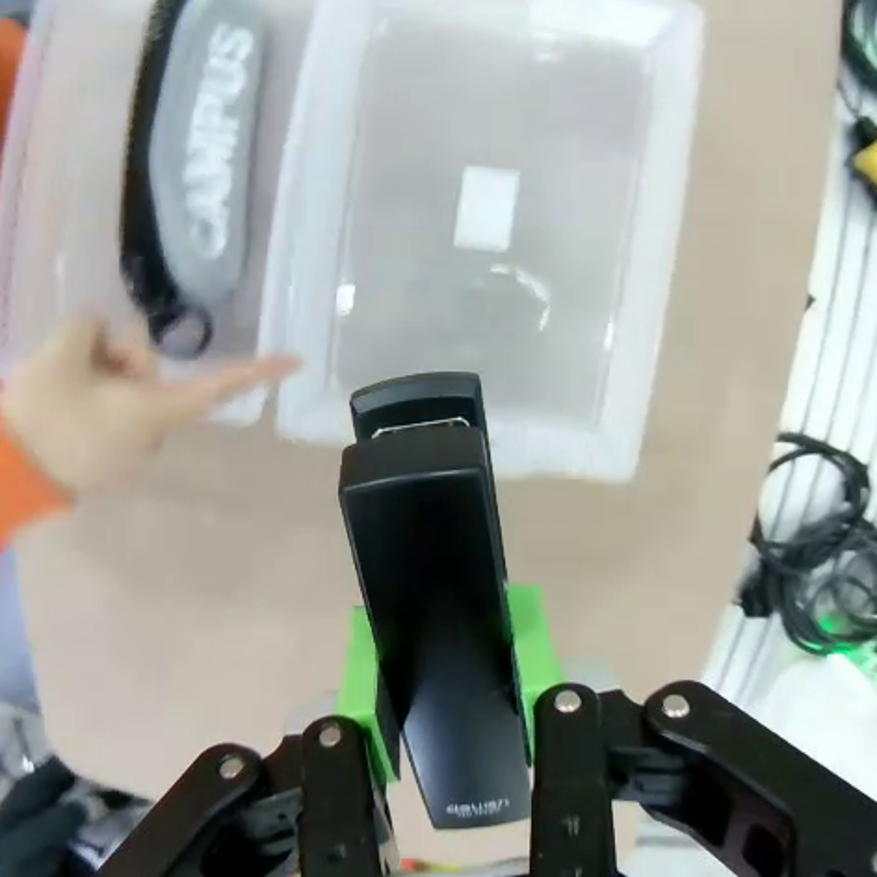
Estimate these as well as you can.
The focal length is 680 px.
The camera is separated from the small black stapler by 5 in.
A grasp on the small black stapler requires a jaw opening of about 1 in.
